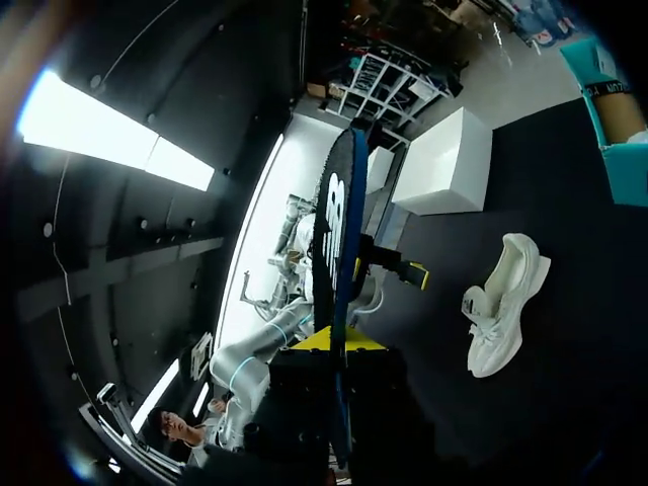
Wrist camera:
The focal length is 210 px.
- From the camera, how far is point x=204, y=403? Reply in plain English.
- The distance from the camera to point x=204, y=403 is 3.64 m.
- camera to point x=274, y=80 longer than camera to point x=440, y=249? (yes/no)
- Yes
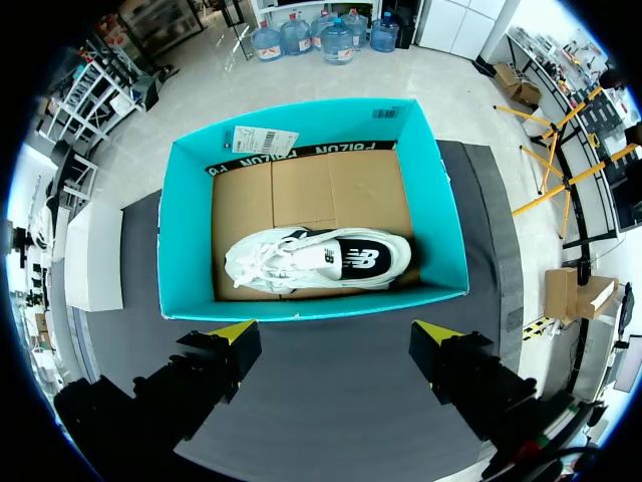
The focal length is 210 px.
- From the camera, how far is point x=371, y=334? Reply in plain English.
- The distance from the camera to point x=371, y=334 is 0.35 m.
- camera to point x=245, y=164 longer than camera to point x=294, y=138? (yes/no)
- Yes
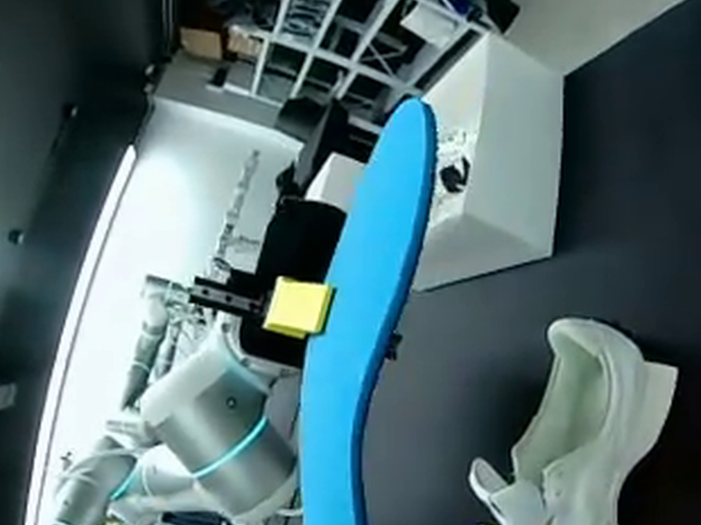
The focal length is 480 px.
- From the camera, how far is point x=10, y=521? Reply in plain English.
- The distance from the camera to point x=10, y=521 is 3.43 m.
